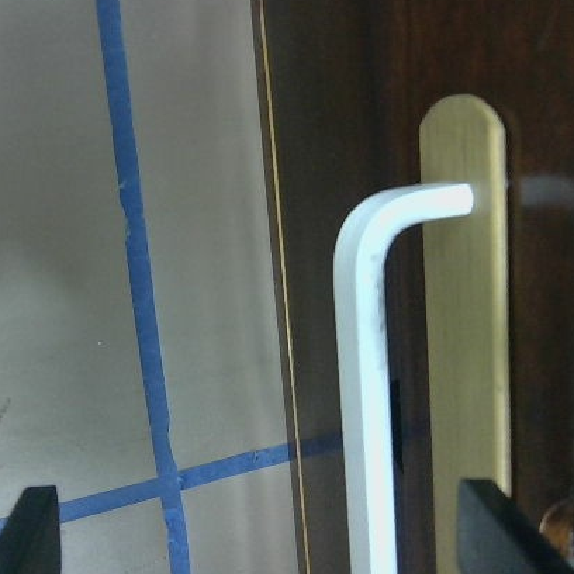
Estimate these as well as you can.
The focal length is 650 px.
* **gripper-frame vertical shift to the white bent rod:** 0.070 m up
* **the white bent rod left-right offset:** 0.031 m right
